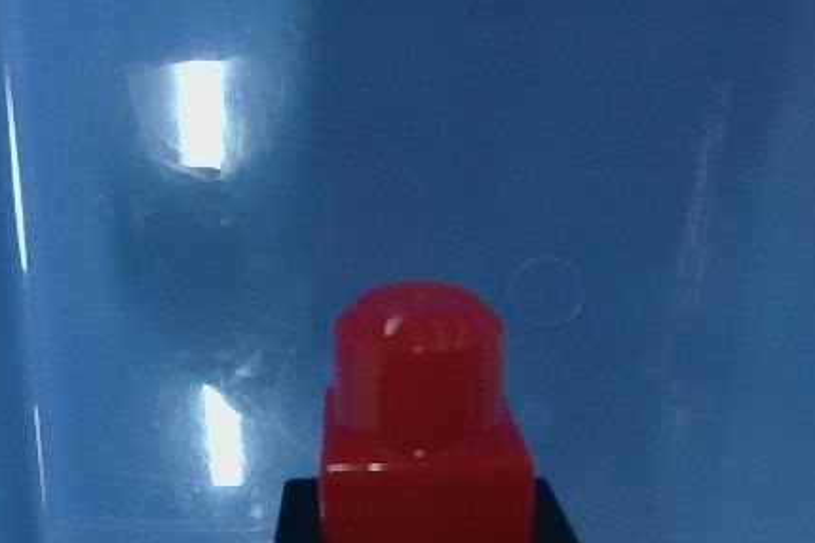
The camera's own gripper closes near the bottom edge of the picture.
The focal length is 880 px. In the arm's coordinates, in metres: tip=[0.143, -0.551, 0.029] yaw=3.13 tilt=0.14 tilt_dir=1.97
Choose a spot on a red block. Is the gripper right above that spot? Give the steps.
Red block: pixel (418, 486)
Going straight down, the gripper lands at: (415, 531)
Offset right in the picture ≈ -0.003 m
Offset up in the picture ≈ 0.027 m
Picture right, in the arm's axes = (cos(yaw), sin(yaw)) = (cos(3.13), sin(3.13)) = (-1.000, 0.012)
Picture up, in the arm's axes = (-sin(yaw), cos(yaw)) = (-0.012, -1.000)
Move = offset right · picture right + offset up · picture up = -0.003 · (-1.000, 0.012) + 0.027 · (-0.012, -1.000) = (0.003, -0.027) m
New position = tip + move = (0.143, -0.551) + (0.003, -0.027) = (0.146, -0.578) m
Distance to move = √(0.003² + (-0.027)²) = 0.027 m
Lined up (within 0.02 m)? 0.027 ≥ 0.02, so no
